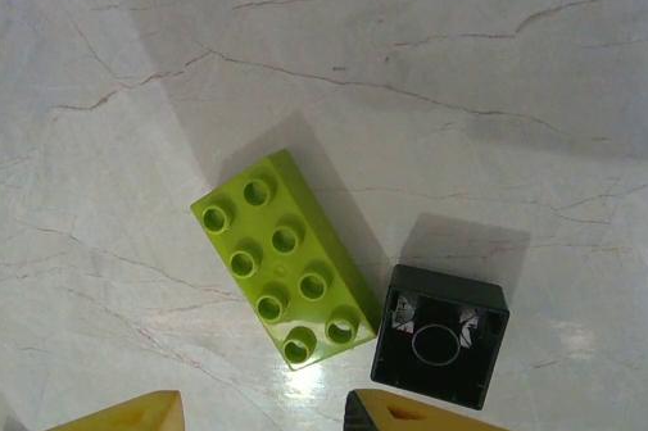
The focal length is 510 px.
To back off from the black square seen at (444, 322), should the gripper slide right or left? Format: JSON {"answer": "left"}
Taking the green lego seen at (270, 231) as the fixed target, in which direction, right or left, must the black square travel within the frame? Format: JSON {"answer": "left"}
